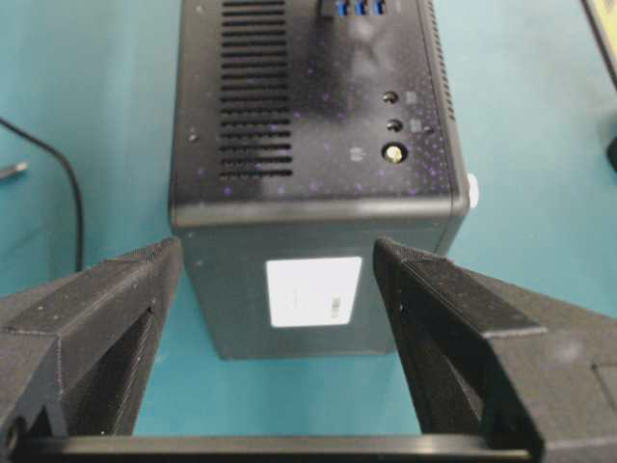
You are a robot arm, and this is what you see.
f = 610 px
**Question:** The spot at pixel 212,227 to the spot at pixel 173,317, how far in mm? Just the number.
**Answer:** 198

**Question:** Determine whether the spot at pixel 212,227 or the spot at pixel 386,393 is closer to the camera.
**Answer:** spot at pixel 212,227

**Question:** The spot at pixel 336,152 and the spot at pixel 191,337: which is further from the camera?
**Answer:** spot at pixel 191,337

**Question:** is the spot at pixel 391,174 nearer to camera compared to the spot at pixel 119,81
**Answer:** yep

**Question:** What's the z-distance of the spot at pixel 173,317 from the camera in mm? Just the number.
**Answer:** 428

